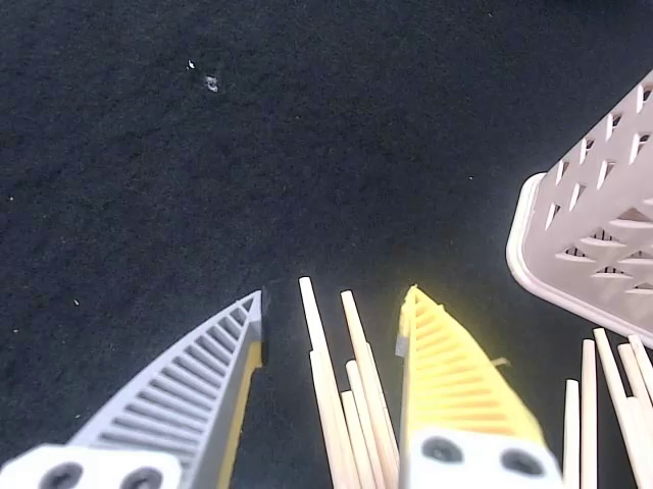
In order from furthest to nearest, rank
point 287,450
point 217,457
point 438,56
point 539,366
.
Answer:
point 438,56 → point 539,366 → point 287,450 → point 217,457

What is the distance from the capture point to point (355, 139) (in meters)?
0.237

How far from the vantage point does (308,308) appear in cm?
19.2

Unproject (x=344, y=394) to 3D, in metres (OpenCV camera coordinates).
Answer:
(0.011, 0.060, 0.176)

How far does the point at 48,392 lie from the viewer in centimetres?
16.6

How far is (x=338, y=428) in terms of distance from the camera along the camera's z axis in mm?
168

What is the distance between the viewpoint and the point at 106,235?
195 millimetres

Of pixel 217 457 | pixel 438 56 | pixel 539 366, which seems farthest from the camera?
pixel 438 56

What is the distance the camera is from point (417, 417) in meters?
0.086

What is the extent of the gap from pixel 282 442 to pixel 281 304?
52mm

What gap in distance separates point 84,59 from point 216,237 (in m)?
0.121

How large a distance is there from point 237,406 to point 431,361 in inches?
1.72

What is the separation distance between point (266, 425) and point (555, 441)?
0.371 feet

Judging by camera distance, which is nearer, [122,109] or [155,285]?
[155,285]

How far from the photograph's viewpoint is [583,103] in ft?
0.894

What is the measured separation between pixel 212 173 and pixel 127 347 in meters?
0.085

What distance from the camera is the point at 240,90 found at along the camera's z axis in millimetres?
240

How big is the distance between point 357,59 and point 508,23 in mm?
110

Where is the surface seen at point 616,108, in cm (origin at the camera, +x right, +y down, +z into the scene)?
(11.9, -5.1, 18.3)

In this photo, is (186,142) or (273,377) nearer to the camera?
(273,377)

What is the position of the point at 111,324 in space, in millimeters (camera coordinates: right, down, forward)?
(-78, 33, 179)

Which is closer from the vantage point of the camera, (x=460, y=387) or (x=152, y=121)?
(x=460, y=387)

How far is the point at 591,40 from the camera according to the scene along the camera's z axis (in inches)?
11.85
